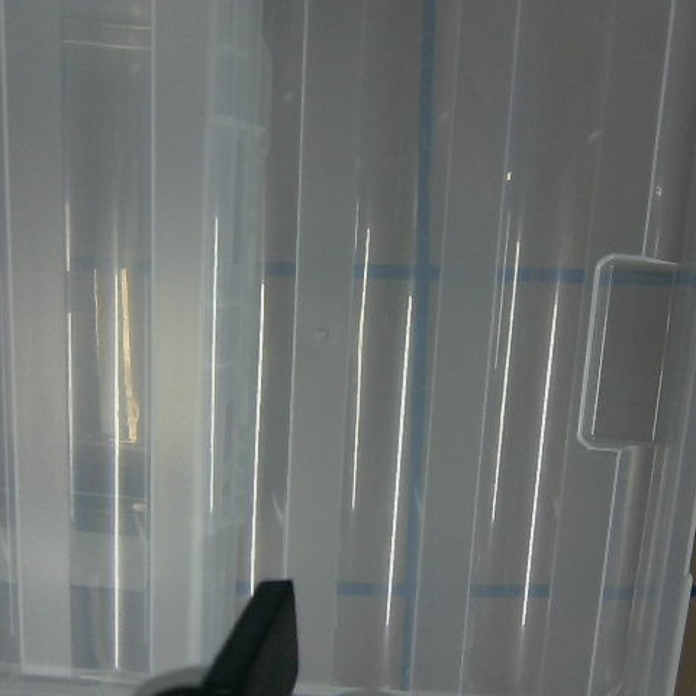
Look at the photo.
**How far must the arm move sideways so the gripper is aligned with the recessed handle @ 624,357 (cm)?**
Approximately 11.4 cm right.

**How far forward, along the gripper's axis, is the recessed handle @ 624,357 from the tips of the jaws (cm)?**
Close to 32.8 cm.

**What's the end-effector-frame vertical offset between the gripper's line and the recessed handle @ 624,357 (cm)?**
1.5 cm up in the tool frame.

